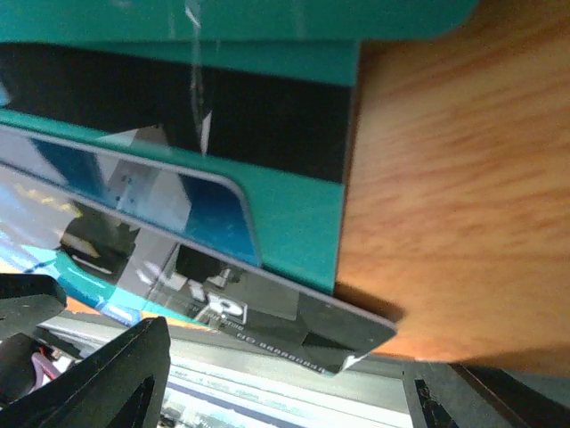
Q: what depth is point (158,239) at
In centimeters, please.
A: 7.0
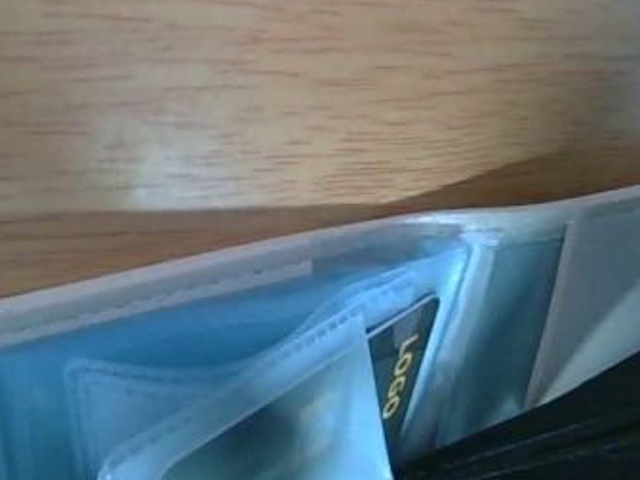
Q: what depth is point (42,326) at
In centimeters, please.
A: 7.9
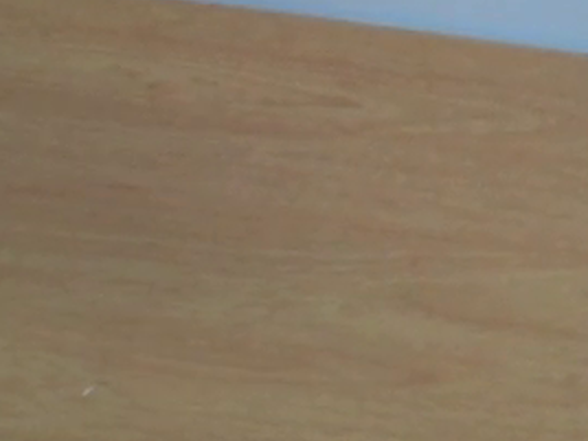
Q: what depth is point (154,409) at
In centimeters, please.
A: 36.7
